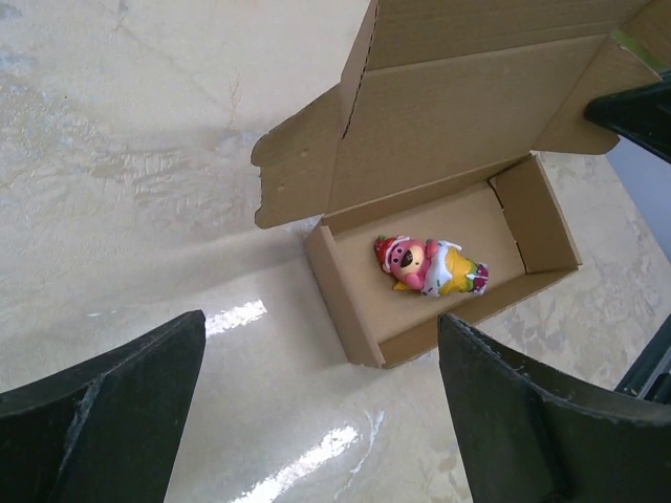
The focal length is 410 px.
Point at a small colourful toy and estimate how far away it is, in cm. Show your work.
Pixel: (432, 267)
Edges: (379, 261), (488, 274)
Size in pixels = √((488 - 379)² + (274 - 261)²) = 110 px
Real size ≈ 7.7 cm
Distance from the camera = focal length × real size / size in pixels = 410 × 7.7 / 110 = 28.7 cm
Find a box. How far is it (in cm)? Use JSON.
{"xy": [455, 88], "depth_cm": 20.2}
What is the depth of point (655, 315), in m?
0.547
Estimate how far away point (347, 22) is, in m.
0.434
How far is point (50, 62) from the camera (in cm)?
25.3
